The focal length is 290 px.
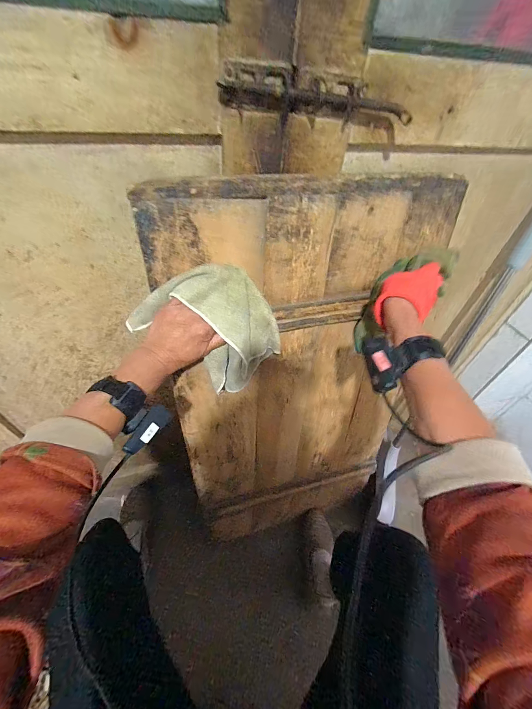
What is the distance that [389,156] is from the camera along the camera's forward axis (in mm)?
432

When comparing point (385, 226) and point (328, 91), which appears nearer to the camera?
point (328, 91)

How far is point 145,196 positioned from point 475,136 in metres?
0.479

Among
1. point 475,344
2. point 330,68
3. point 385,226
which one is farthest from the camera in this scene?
point 475,344

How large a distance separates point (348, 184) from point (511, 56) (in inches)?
9.60

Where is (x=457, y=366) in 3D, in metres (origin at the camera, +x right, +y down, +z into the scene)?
(0.612, 0.038, 0.920)

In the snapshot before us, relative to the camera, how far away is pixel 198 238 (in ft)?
1.277

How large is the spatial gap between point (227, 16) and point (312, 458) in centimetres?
79.6

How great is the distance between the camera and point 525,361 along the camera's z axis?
966mm

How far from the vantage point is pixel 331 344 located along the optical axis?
0.565 m

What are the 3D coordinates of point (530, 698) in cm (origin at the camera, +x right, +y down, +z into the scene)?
(13.5, 17.5, 14.7)

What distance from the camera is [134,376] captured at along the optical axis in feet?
1.177

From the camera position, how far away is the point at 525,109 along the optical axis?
0.416 meters

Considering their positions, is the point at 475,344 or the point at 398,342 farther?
the point at 475,344

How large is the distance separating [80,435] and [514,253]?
0.817 m

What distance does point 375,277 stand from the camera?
50.7cm

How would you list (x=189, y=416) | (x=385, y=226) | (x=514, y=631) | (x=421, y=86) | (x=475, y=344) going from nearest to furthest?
(x=514, y=631) < (x=421, y=86) < (x=385, y=226) < (x=189, y=416) < (x=475, y=344)

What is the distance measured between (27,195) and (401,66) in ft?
1.581

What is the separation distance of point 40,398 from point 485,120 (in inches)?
35.79

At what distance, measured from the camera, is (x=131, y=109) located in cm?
31.4

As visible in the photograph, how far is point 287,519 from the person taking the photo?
881mm

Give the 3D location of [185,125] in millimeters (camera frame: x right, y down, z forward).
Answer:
(-94, -268, 338)

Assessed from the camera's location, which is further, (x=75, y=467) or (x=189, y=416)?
(x=189, y=416)
